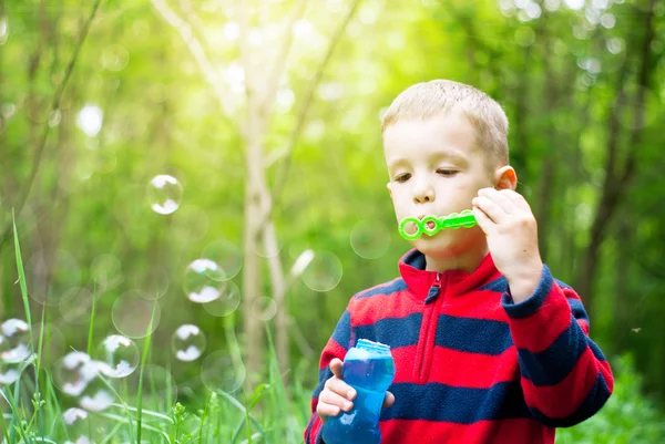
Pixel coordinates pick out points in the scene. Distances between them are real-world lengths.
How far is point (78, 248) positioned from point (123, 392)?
9.91m

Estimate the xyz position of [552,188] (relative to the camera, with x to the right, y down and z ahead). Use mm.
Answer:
(1879, -284, 6543)

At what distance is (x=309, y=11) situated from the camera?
646 centimetres

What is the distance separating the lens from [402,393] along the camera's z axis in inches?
64.9

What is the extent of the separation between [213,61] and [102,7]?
742mm

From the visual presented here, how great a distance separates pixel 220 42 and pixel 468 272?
5.48 metres

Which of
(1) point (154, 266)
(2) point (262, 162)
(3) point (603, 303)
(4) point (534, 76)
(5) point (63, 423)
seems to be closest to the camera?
(5) point (63, 423)

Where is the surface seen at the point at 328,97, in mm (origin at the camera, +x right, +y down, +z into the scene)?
(-48, -1544, 9531)

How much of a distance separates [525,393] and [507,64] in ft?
14.3

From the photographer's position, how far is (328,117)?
31.7ft

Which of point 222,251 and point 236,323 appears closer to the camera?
point 222,251

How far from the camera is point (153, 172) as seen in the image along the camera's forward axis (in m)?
9.45

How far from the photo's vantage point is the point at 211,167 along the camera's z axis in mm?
9984

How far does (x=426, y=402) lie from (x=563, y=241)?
24.8 feet

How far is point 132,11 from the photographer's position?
5.37m

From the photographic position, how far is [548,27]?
5.52m

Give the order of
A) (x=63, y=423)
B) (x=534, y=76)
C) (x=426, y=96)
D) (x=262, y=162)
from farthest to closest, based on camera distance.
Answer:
(x=534, y=76)
(x=262, y=162)
(x=63, y=423)
(x=426, y=96)

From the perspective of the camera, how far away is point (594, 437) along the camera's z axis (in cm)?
378

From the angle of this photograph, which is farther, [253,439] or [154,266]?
[154,266]

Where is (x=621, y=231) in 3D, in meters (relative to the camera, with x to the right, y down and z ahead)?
(2.95, 0.10, 7.82)

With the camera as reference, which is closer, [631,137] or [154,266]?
[631,137]

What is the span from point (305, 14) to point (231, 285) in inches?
159

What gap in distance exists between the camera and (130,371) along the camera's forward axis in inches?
93.7
